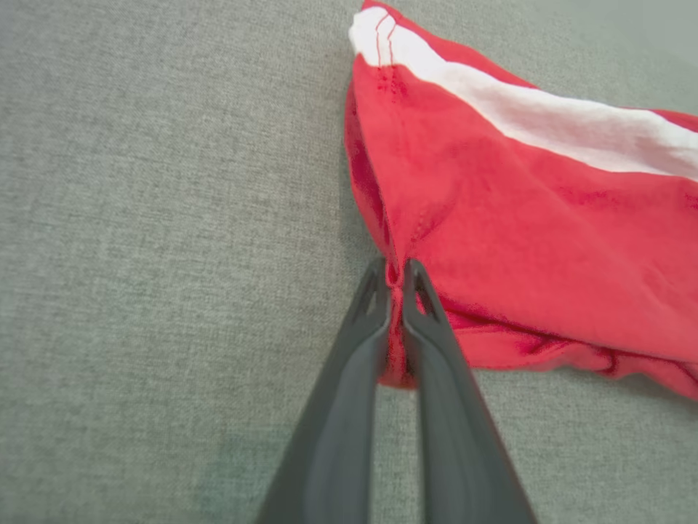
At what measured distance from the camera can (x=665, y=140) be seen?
0.17 meters

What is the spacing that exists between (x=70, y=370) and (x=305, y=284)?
72 millimetres

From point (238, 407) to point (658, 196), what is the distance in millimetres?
226

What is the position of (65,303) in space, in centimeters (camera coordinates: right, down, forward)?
(-8.4, 1.2, 11.2)

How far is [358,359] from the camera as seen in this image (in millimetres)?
72

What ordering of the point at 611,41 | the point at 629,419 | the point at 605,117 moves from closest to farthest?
the point at 629,419 < the point at 605,117 < the point at 611,41

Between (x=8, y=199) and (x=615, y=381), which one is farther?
(x=615, y=381)

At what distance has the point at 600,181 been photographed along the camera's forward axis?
0.550 ft

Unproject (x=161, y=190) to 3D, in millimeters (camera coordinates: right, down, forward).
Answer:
(-64, -25, 127)

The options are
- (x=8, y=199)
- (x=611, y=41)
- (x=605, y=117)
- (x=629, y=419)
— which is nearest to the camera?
(x=8, y=199)

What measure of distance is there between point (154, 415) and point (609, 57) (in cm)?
36.7

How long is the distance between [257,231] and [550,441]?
140 mm

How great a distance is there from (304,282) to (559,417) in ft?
0.38

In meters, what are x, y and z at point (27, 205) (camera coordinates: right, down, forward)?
(-0.101, -0.018, 0.117)

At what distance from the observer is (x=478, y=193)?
14.1 cm

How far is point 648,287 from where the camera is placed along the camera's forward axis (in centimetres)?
14.8

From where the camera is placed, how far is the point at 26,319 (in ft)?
0.36

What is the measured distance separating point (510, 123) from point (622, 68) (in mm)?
181

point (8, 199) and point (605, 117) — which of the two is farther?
point (605, 117)

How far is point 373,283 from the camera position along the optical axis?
94 mm

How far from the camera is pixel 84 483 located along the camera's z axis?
0.10 metres

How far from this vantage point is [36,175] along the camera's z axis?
0.12 m
